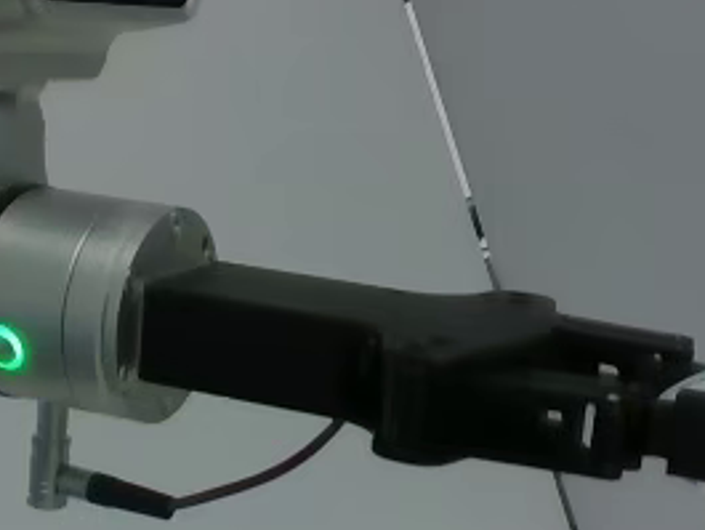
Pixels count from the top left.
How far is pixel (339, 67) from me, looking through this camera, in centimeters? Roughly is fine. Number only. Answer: 92
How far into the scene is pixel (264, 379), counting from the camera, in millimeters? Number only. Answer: 376
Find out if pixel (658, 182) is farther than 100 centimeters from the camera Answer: no
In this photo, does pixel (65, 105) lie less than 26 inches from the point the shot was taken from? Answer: no
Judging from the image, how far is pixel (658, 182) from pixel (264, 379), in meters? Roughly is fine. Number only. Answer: 0.46
